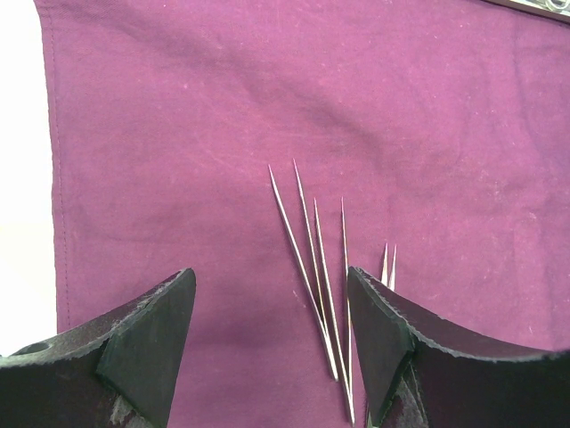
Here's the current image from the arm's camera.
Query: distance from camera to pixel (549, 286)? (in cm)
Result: 23.5 centimetres
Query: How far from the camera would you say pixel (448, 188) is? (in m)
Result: 0.227 metres
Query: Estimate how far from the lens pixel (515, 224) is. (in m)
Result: 0.234 metres
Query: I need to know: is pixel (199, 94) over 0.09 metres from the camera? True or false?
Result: True
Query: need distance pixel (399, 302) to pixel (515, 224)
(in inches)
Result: 7.1 inches
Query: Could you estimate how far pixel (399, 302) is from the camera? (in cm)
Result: 10.2 centimetres
